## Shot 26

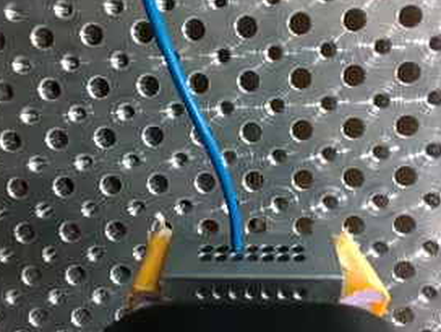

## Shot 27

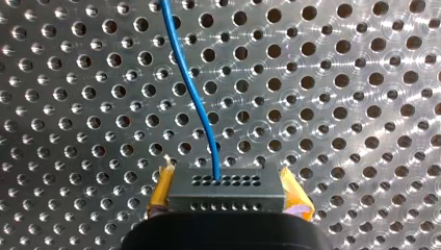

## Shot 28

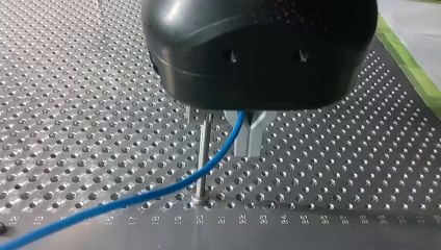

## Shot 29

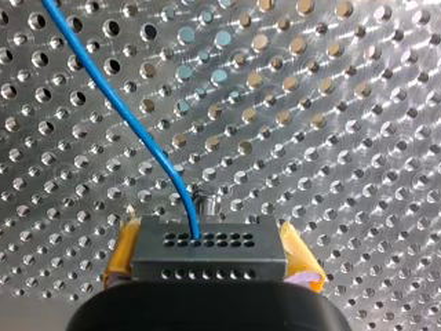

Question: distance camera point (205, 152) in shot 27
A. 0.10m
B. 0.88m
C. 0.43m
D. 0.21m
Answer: D. 0.21m

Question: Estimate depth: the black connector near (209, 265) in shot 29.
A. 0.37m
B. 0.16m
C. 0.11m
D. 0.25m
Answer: C. 0.11m

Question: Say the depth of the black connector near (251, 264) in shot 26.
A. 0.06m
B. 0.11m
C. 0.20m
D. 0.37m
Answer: B. 0.11m

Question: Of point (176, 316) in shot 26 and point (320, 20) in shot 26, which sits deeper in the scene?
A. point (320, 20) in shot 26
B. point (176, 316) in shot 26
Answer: A. point (320, 20) in shot 26

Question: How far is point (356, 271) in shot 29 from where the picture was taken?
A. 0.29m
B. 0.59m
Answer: A. 0.29m

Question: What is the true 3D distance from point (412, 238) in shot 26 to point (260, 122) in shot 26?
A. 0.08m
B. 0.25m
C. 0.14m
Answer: A. 0.08m

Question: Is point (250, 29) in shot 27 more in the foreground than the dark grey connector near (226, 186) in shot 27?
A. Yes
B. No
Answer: B. No

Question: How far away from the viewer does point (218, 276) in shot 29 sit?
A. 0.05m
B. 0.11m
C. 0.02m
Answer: B. 0.11m

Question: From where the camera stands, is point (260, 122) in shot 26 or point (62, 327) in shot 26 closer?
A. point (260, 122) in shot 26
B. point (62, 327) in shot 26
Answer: A. point (260, 122) in shot 26

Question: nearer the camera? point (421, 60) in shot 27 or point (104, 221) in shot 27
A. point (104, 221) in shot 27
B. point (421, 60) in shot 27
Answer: B. point (421, 60) in shot 27

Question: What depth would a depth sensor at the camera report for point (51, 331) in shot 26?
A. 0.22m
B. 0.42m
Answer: A. 0.22m

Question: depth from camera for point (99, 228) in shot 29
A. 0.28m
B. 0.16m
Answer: A. 0.28m

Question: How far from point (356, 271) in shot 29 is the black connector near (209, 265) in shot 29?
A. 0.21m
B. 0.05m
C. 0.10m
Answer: A. 0.21m

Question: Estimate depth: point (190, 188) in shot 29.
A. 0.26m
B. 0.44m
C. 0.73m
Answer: A. 0.26m

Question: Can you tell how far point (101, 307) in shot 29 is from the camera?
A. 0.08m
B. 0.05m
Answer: A. 0.08m

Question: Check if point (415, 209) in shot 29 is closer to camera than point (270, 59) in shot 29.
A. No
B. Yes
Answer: A. No

